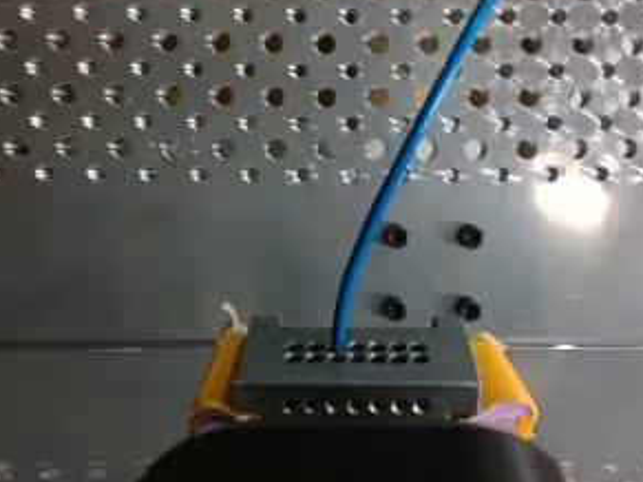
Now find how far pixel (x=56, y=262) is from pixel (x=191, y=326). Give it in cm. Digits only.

5.9

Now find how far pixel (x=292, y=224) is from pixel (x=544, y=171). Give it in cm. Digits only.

10.4

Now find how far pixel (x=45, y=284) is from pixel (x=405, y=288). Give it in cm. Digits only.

14.6

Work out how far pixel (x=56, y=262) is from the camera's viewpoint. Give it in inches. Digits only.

10.7

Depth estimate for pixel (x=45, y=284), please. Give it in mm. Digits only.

273

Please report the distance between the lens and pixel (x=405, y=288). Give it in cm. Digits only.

27.2

